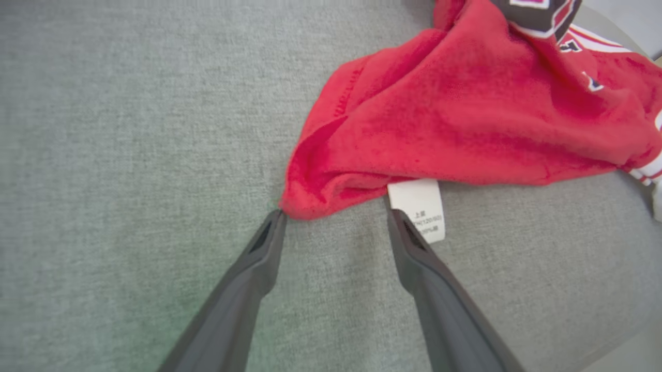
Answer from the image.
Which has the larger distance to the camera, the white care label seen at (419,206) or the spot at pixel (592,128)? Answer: spot at pixel (592,128)
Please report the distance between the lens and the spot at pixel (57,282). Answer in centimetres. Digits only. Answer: 7.9
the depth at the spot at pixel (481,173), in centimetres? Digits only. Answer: 12.4
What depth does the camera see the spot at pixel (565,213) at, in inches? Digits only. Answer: 5.9
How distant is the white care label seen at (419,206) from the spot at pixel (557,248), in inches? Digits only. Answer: 3.8
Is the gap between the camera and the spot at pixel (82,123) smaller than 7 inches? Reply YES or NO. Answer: YES
